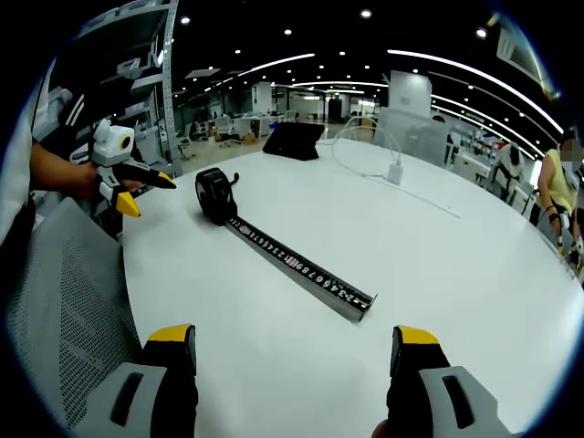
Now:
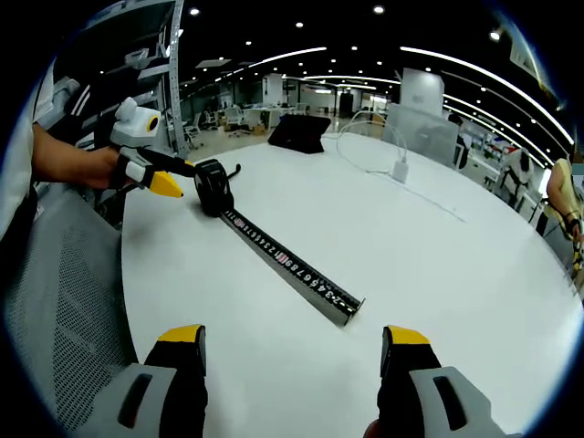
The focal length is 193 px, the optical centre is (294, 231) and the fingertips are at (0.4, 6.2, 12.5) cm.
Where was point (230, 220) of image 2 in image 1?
[235, 227]
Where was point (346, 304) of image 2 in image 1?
[359, 301]
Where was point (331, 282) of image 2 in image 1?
[343, 281]
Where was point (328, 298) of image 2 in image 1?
[341, 297]
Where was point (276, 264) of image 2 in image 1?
[286, 267]
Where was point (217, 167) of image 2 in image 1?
[220, 175]
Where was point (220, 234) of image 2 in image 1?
[224, 241]
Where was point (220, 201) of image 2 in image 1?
[223, 209]
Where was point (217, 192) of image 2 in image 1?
[220, 200]
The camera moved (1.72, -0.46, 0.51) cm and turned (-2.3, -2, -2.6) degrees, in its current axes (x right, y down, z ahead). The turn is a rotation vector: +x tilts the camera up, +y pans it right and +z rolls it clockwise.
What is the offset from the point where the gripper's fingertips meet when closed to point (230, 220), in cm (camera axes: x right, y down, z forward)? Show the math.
In image 1: (235, 227)
Lens distortion: small
Without the rotation = (235, 227) rotated by (2.3, 2, 2.6) degrees = (243, 217)
Shift in x = 243 − 230 = 13 px
Pixels from centre = 243 − 294 = -51 px
Depth = (focal length × move right − pixels from centre × move ahead) / shift = (193 × 1.72 − (-51) × 0.51) / 13 = (331.96 − (-26.01)) / 13 = 357.97 / 13 = 27.5 cm
Right of the camera ≈ -9.6 cm
Down from the camera ≈ -1.7 cm
Offset = (right, down, depth) − fingertips = (-9.6, -1.7, 27.5) − (0.4, 6.2, 12.5) = (-10.0, -7.9, 15.0) cm
Between the fingers? no
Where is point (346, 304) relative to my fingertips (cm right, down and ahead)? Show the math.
In image 1: (359, 301)
Lens distortion: too large to triangulate
Estimated depth ≈ 16.7 cm
Right of the camera ≈ 4.8 cm
Down from the camera ≈ 6.8 cm
Offset = (right, down, depth) − fingertips = (4.8, 6.8, 16.7) − (0.4, 6.2, 12.5) = (4.4, 0.6, 4.2) cm
Between the fingers? no
